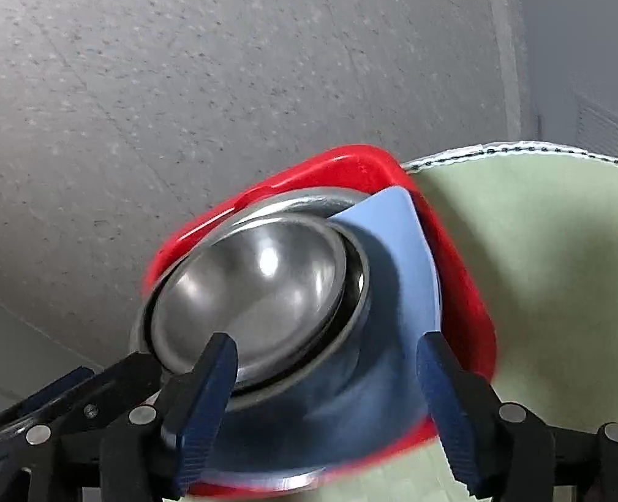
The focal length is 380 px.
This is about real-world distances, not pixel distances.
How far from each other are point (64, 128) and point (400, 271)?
842mm

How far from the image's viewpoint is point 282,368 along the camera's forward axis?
5.92 inches

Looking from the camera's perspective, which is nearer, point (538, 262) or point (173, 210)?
point (538, 262)

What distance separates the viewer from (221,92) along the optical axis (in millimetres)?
807

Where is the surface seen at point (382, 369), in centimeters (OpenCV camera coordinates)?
(3.2, 5.2, 15.7)

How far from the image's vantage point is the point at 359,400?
153 millimetres

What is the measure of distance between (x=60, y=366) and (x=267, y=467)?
125.7 centimetres

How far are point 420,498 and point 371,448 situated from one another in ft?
0.276

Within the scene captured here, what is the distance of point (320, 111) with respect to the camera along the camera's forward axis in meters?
0.936

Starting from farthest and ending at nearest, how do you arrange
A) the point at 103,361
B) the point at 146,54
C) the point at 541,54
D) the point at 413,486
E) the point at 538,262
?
the point at 103,361
the point at 541,54
the point at 146,54
the point at 538,262
the point at 413,486

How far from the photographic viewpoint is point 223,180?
962mm

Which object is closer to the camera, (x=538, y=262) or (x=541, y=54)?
(x=538, y=262)

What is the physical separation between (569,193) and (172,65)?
0.779 metres

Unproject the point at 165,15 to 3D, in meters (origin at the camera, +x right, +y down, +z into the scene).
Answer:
(-0.306, -0.487, 0.637)

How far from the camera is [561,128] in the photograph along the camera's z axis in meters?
1.042

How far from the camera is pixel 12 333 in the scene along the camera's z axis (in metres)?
0.895

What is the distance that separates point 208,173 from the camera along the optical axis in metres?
0.931

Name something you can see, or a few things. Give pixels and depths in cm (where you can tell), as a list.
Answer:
- blue plate (394,269): 18.2 cm
- steel bowls (259,293)
